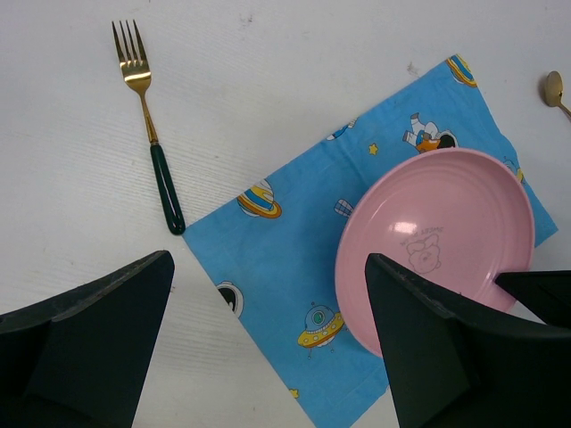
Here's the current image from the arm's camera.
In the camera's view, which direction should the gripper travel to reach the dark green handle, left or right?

left

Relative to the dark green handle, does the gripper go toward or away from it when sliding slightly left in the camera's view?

toward

